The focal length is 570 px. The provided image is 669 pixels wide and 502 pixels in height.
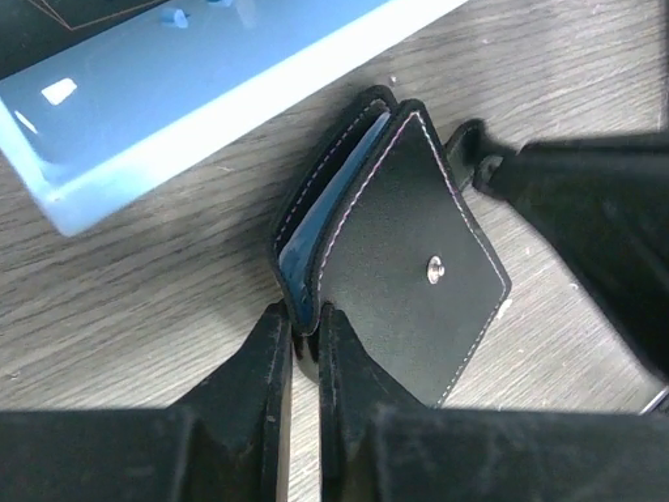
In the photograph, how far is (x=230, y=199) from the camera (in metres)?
0.146

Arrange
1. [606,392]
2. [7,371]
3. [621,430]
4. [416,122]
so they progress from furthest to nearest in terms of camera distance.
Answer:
[606,392]
[416,122]
[7,371]
[621,430]

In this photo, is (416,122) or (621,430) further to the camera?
(416,122)

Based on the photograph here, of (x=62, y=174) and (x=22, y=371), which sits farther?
(x=22, y=371)

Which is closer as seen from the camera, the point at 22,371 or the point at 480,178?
the point at 22,371

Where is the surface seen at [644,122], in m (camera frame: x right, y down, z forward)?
(0.159, -0.066, 0.294)

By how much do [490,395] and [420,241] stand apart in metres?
0.142

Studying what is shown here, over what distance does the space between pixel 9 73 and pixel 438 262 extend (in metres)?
0.124

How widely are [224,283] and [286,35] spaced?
100 millimetres

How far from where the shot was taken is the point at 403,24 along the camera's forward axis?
6.2 cm

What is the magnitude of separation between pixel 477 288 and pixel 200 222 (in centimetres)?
10.2

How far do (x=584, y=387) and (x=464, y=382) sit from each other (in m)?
0.142

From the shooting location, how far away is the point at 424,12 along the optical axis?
0.063 metres

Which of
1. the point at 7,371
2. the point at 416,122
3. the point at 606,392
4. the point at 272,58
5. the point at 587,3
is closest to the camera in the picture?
the point at 272,58

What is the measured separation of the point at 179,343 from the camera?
0.150 m

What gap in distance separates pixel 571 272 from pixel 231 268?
0.338ft

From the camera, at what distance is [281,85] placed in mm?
55

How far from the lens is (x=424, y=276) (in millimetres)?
173

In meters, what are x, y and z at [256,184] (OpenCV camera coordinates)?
(-0.021, -0.018, 0.150)

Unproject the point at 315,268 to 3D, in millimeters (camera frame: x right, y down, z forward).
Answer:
(-5, 4, 138)

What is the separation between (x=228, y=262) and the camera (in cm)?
15.2

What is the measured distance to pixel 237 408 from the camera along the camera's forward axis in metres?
0.079

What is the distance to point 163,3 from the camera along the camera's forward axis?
0.112m
